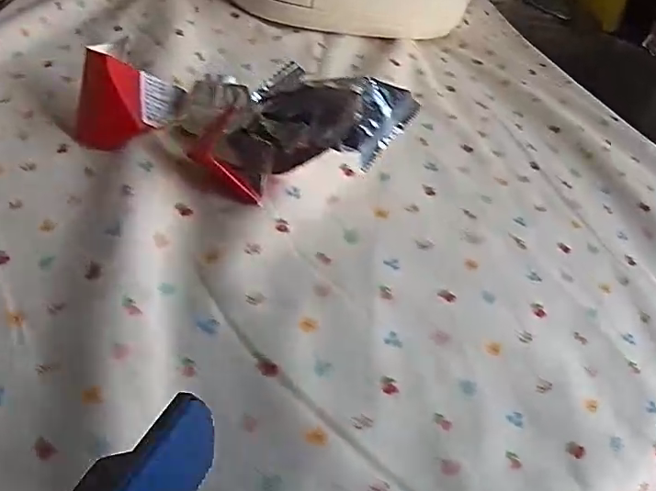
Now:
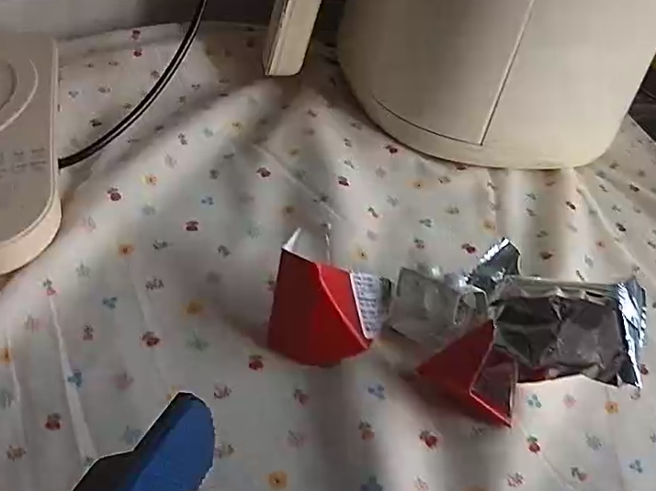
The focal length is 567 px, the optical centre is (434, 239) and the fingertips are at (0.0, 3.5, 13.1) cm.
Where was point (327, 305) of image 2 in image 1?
[115, 94]
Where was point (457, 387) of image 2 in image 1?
[209, 162]
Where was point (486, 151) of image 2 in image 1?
[317, 14]
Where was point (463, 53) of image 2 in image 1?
out of view
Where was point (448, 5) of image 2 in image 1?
out of view
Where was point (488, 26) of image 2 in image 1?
out of view
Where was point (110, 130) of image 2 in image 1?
[2, 0]
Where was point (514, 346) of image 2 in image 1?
[269, 133]
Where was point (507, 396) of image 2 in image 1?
[259, 177]
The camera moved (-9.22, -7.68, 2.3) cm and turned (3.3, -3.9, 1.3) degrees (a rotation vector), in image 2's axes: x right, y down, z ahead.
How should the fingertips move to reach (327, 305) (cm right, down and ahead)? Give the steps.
In image 1: (115, 94)
Lens distortion: too large to triangulate
Depth ≈ 21.3 cm
Right of the camera = (x - centre x) * depth / focal length = (327 - 434) * 21.3 / 567 = -4.0 cm
Down from the camera = (y - centre y) * depth / focal length = (305 - 239) * 21.3 / 567 = 2.5 cm
Offset = (right, down, depth) - fingertips = (-4.0, 2.5, 21.3) - (0.0, 3.5, 13.1) = (-4.0, -1.0, 8.2) cm
Would the fingertips close on that exact spot? no
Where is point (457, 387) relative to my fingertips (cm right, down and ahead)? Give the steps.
In image 1: (209, 162)
Lens distortion: too large to triangulate
Depth ≈ 21.5 cm
Right of the camera ≈ 0.9 cm
Down from the camera ≈ 5.8 cm
Offset = (right, down, depth) - fingertips = (0.9, 5.8, 21.5) - (0.0, 3.5, 13.1) = (0.9, 2.3, 8.4) cm
Would the fingertips close on that exact spot? no
